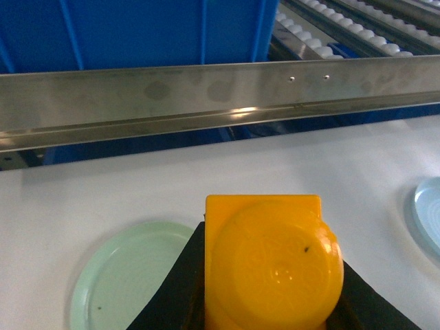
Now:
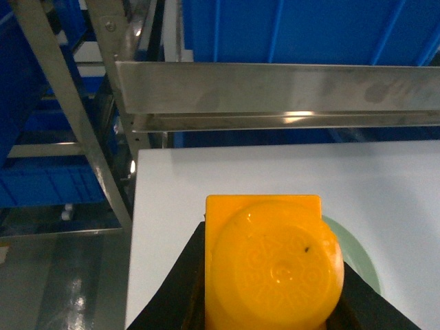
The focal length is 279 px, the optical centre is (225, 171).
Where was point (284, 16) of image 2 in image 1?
[77, 17]
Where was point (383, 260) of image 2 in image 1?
hidden
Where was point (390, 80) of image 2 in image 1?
[233, 78]
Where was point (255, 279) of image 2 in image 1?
moved
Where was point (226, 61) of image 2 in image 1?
[29, 71]
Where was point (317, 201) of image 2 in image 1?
on the gripper
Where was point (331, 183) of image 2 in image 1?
[207, 186]
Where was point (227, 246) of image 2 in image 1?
moved
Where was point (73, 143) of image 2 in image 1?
out of view
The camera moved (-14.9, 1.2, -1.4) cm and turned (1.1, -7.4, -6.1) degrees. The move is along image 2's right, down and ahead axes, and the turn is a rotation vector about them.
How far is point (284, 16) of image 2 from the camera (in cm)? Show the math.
In image 1: (77, 17)
Lens distortion: small
With the camera's turn undone = (77, 17) rotated by (-1.1, 7.4, 6.1) degrees = (137, 20)
Parallax in x = 137 - 284 = -147 px
Pixels from centre = 137 - 225 = -88 px
Depth = (focal length * move right - pixels from centre * move ahead) / parallax = (279 * (-14.9) - (-88) * (-1.4)) / (-147) = (-4157.1 - 123.2) / (-147) = -4280.3 / (-147) = 29.1 cm
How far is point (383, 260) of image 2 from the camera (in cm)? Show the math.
In image 1: hidden, so can't triangulate
Depth: about 38.4 cm
